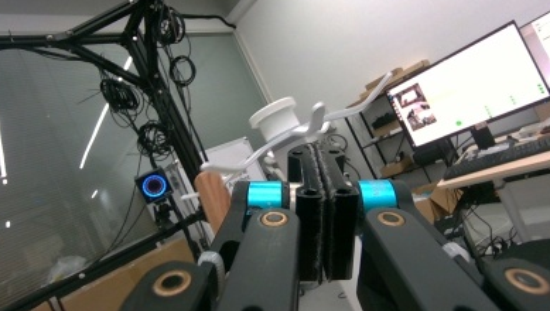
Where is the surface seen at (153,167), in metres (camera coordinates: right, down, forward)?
(-0.577, 0.057, 1.470)

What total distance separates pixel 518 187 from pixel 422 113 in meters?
0.606

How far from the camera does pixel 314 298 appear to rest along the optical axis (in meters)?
2.335

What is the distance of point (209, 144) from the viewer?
10.655 ft

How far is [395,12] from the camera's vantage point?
2.653 m

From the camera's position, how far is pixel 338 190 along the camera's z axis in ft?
0.285

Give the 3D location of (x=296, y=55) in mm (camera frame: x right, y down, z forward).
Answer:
(244, -1137, 3513)

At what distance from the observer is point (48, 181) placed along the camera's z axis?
7.953ft

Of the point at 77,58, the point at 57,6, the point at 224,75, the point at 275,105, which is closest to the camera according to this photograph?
the point at 275,105

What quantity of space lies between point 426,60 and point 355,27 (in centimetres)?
75.5

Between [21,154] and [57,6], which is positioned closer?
[21,154]

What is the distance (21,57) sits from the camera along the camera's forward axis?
102.45 inches

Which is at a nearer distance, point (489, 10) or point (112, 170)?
point (489, 10)

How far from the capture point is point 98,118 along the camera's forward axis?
278.8cm

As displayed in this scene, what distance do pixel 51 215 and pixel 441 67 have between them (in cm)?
280.4

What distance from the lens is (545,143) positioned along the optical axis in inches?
46.30

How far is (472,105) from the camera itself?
1.397m

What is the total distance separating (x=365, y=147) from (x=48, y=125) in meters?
2.907

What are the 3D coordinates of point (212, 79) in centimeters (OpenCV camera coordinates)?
(-71.3, -86.9, 355.8)

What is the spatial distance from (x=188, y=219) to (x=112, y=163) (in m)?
1.619

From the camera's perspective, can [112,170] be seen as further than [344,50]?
No

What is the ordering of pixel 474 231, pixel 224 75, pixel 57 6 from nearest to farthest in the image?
pixel 474 231 < pixel 57 6 < pixel 224 75

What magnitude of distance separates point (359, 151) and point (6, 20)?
337.1 cm
